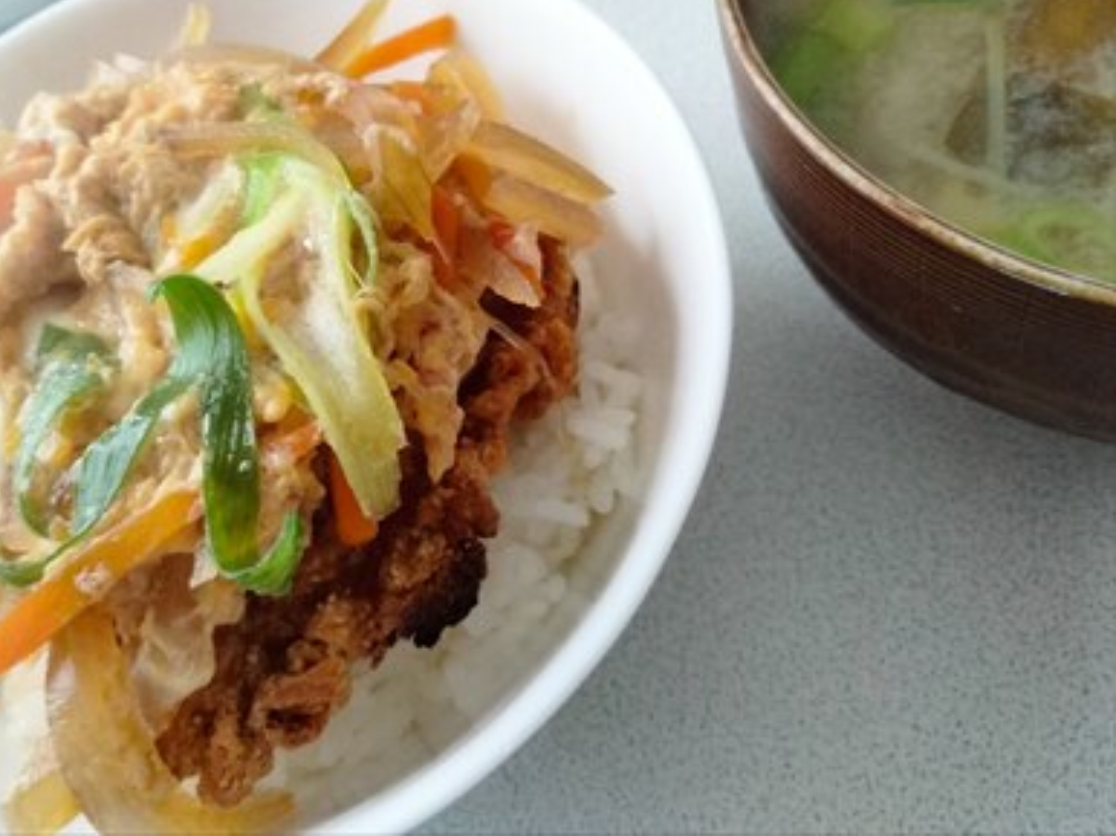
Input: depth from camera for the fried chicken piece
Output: 32.5 centimetres.
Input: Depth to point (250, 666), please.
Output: 32.2 centimetres.
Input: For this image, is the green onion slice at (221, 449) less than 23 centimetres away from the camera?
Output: No.
